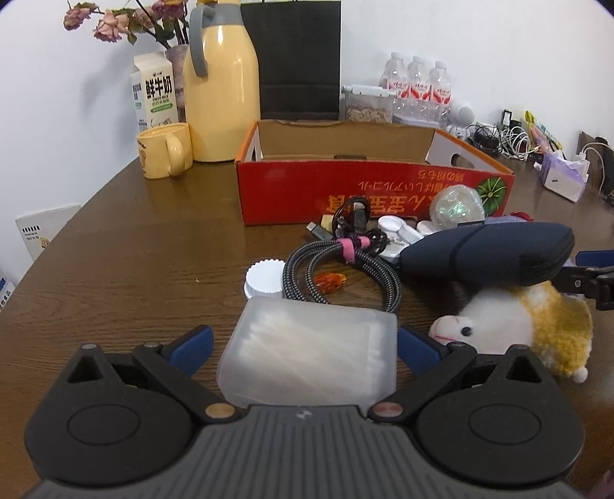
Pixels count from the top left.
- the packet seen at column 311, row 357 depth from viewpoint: 13 cm.
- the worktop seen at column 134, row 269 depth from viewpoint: 24 cm.
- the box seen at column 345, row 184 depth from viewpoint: 27 cm.
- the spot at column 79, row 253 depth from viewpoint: 26 cm.
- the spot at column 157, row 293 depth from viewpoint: 22 cm.
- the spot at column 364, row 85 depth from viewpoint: 63 cm.
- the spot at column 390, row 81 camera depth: 60 cm.
